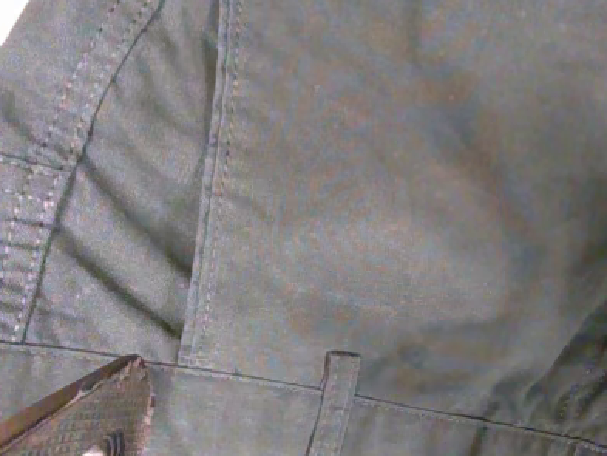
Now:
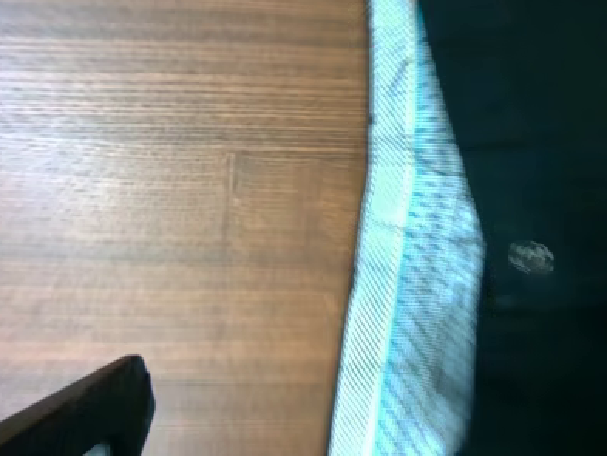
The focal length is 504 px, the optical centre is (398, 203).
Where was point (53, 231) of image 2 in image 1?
out of view
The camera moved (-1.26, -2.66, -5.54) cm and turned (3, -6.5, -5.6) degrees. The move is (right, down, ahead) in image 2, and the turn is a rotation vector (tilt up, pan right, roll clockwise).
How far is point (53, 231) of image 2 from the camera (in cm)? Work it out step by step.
In image 1: out of view, so can't triangulate
Depth by eye ≈ 21.4 cm
